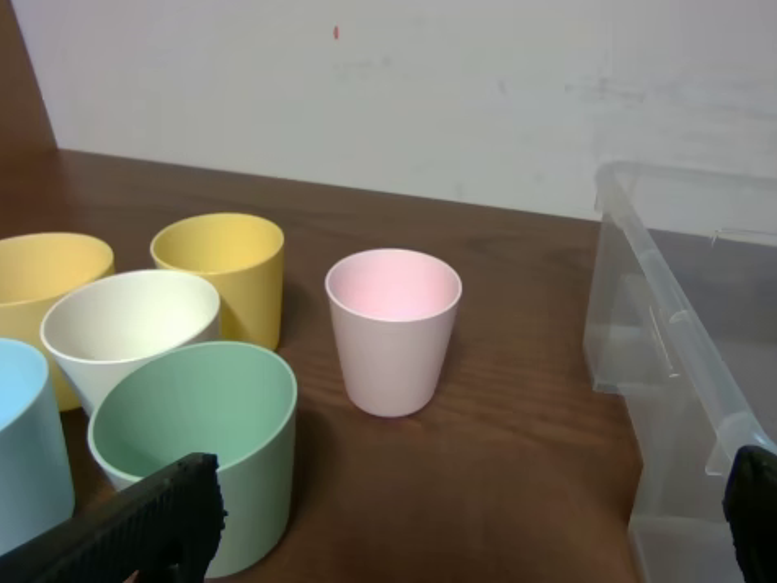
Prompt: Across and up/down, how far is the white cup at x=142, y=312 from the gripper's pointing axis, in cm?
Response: To line the gripper up with the white cup at x=142, y=312 in its own frame, it should move 17.8 centimeters left and 6.7 centimeters down.

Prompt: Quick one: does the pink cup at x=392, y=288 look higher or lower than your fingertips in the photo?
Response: In the photo, the pink cup at x=392, y=288 appears higher than the fingertips.

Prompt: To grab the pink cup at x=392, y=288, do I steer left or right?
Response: Left, judging by the image.

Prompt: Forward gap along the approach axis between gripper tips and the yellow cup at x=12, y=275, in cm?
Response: Estimated 20.7 centimeters.

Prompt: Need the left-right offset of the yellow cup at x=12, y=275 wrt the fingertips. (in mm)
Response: From here, 263 millimeters left.

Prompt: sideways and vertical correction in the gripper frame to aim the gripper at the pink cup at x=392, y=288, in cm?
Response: Aligning the claw with the pink cup at x=392, y=288 in the gripper's frame takes 4.6 centimeters left and 7.7 centimeters down.

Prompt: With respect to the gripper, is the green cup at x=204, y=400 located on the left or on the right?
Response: The green cup at x=204, y=400? left.

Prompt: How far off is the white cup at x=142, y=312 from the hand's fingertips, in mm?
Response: Around 265 millimeters, I'd say.

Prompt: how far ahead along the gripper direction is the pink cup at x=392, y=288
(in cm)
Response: Close to 23.7 centimeters.

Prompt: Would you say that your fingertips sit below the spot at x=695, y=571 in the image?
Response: No.

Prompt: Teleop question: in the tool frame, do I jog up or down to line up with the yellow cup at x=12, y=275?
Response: Go down.

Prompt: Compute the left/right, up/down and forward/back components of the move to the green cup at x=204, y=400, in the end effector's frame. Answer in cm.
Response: Move the gripper 12.4 centimeters left, 8.7 centimeters down and 13.3 centimeters forward.

